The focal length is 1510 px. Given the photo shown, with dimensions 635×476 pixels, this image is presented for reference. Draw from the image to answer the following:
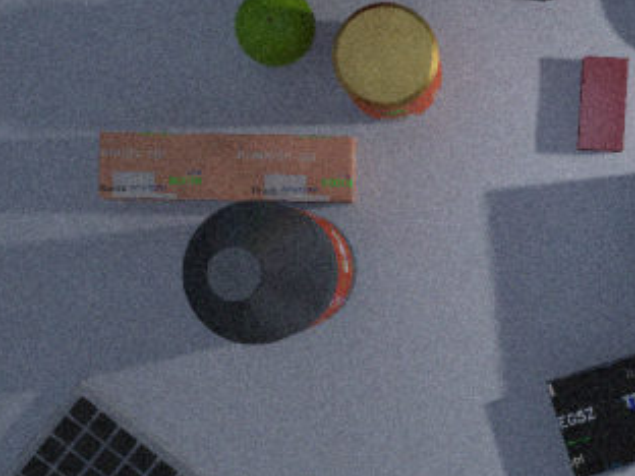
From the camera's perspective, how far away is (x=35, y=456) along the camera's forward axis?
45.79 inches

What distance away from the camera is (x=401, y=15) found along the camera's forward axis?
1.04 metres

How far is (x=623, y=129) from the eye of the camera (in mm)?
1115

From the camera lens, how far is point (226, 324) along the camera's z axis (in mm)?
910

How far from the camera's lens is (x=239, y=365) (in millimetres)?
1164

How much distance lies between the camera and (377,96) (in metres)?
1.04

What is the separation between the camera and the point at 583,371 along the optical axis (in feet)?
3.69

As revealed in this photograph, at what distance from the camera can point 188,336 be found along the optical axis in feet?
3.83
